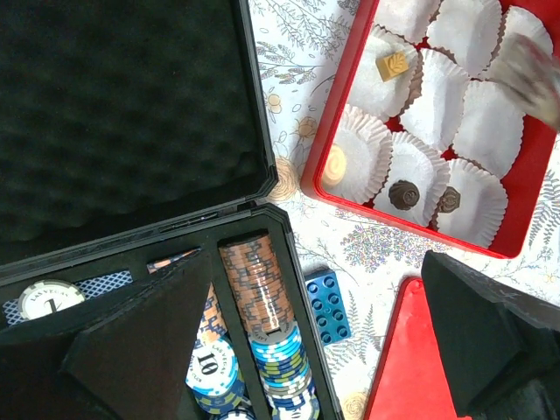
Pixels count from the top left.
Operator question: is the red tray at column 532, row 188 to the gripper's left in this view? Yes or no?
No.

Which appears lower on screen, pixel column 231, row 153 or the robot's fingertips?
The robot's fingertips.

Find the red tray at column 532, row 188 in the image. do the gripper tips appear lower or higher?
Lower.

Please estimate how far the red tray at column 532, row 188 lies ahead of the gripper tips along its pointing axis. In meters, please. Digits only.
0.159

